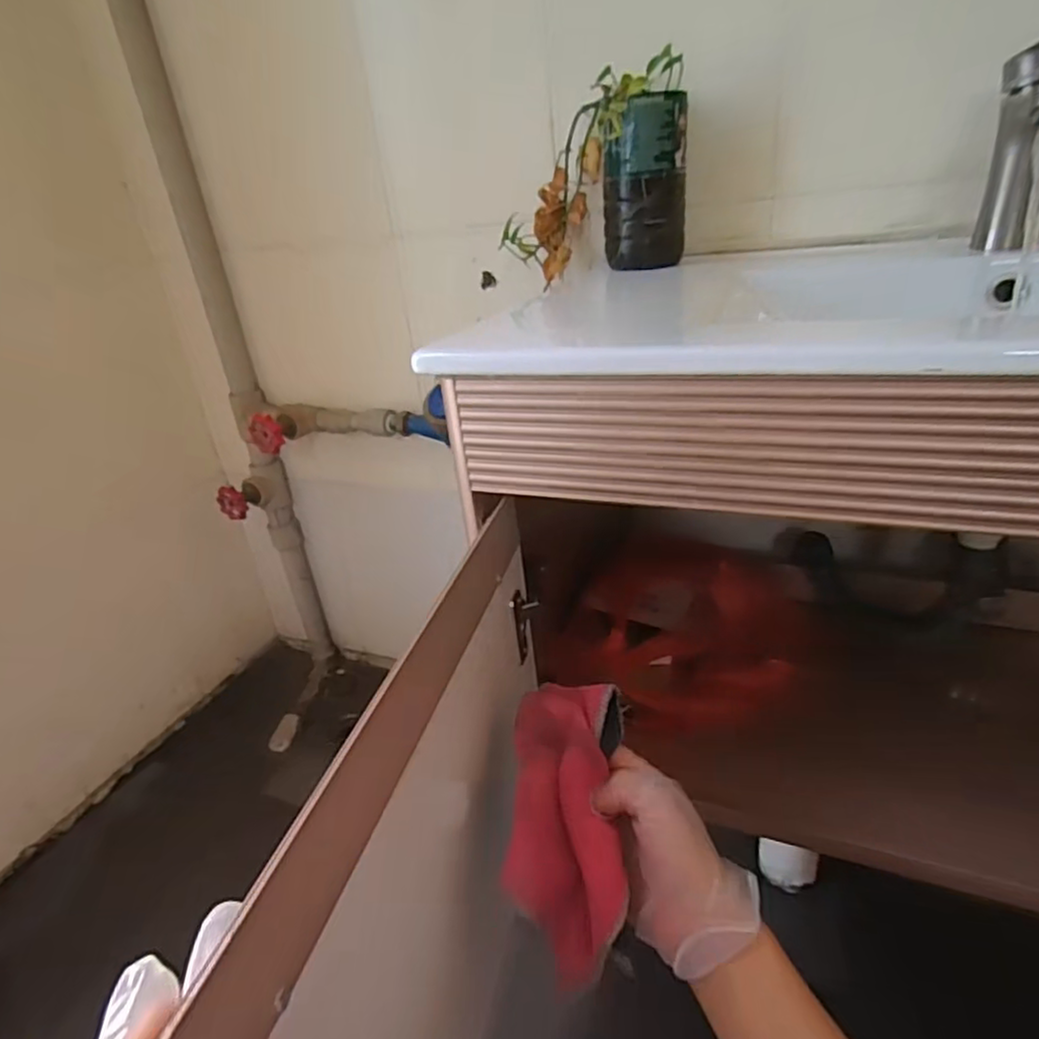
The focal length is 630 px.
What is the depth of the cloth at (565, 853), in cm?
36.3
